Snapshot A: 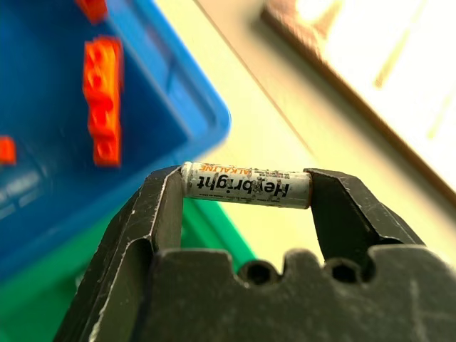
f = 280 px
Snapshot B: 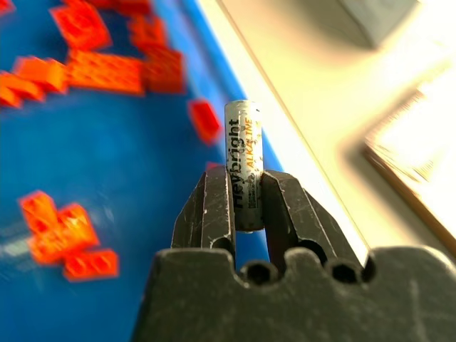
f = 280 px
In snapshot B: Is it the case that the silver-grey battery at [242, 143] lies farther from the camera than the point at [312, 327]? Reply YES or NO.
YES
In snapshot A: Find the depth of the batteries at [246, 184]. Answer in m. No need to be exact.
Somewhere near 0.10 m.
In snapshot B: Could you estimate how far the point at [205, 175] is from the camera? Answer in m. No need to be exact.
Looks like 0.10 m.
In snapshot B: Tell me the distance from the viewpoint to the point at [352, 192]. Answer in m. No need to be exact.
Around 0.23 m.
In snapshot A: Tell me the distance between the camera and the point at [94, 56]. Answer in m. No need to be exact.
Looks like 0.19 m.
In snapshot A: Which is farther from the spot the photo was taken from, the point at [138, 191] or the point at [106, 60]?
That would be the point at [106, 60].
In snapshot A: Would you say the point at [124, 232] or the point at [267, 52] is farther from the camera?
Probably the point at [267, 52].
